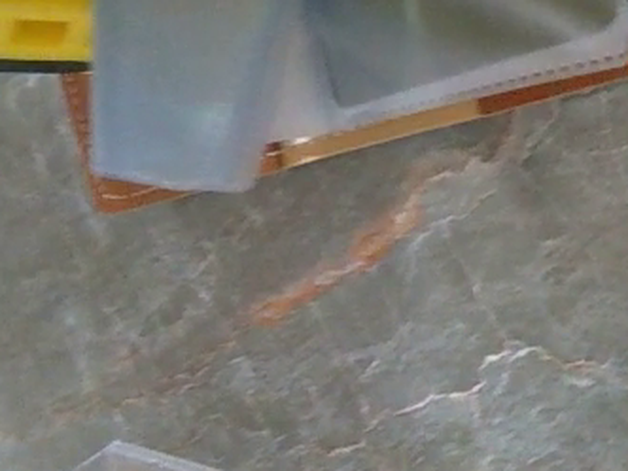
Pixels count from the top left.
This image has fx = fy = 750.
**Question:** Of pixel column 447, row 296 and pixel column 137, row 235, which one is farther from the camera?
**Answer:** Pixel column 137, row 235.

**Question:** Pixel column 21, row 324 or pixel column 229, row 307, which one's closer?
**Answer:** Pixel column 229, row 307.

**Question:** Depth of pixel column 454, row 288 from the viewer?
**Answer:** Roughly 5.0 in.

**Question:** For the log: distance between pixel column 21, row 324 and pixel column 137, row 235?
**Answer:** Roughly 3.1 in.

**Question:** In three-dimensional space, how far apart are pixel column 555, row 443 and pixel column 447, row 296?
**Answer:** Roughly 1.2 in.

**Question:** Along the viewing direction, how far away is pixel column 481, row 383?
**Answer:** Roughly 5.1 in.

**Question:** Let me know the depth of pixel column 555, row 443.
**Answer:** Roughly 4.7 in.

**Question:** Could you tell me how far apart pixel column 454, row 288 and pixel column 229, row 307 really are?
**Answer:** Roughly 2.5 in.

